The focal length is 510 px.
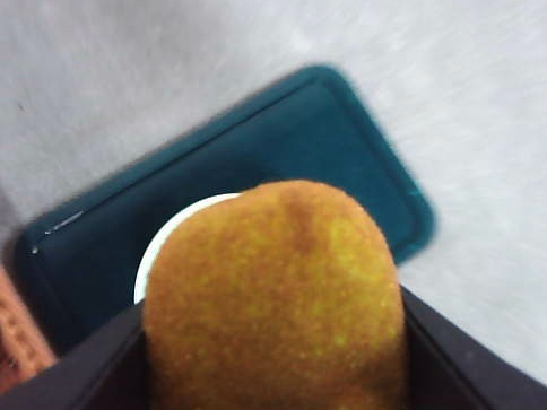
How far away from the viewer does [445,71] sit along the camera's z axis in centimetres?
40.6

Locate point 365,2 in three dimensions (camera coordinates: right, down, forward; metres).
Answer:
(0.074, -0.164, 0.407)

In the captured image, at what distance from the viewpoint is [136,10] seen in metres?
0.385

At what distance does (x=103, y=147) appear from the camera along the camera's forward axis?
36.9cm

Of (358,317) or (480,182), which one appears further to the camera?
(480,182)

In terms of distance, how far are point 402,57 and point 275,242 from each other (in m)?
0.351

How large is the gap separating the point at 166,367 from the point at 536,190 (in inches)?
15.00

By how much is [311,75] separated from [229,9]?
0.082 meters

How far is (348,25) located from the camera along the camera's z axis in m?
0.403

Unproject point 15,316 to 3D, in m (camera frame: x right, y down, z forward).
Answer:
(-0.140, 0.061, 0.286)

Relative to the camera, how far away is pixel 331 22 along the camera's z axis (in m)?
0.402

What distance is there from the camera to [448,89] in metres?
0.405

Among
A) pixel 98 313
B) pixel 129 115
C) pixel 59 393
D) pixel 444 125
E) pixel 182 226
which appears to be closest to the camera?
pixel 59 393

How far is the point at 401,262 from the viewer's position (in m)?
0.381

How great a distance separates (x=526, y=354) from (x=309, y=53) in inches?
10.93

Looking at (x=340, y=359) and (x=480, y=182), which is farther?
(x=480, y=182)

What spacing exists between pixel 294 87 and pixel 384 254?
303 mm

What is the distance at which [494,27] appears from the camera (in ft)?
1.366

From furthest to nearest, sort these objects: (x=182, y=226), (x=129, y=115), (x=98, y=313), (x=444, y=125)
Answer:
(x=444, y=125) → (x=129, y=115) → (x=98, y=313) → (x=182, y=226)

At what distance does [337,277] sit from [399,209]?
11.95 inches

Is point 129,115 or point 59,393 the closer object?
point 59,393

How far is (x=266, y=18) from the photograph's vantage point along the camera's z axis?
1.299ft

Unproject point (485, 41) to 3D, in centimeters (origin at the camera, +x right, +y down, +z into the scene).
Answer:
(17.3, -13.4, 41.4)
